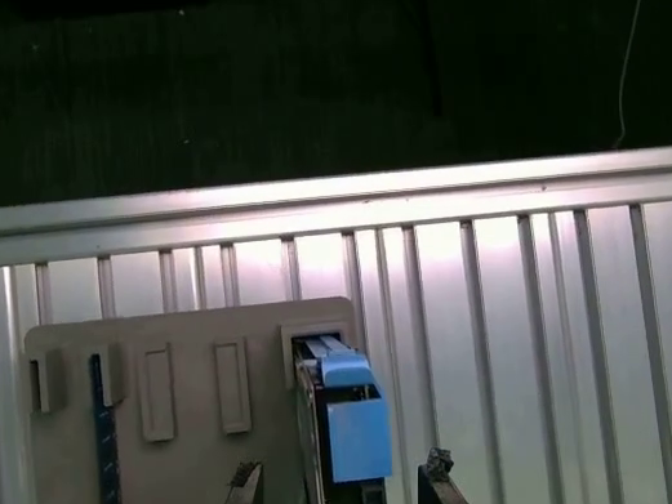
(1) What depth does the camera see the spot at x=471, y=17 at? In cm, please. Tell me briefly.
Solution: Its depth is about 122.6 centimeters.
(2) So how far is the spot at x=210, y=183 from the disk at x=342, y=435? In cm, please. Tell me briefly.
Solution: About 103.1 centimeters.
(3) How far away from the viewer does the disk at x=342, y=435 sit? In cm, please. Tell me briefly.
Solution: Looks like 16.9 centimeters.
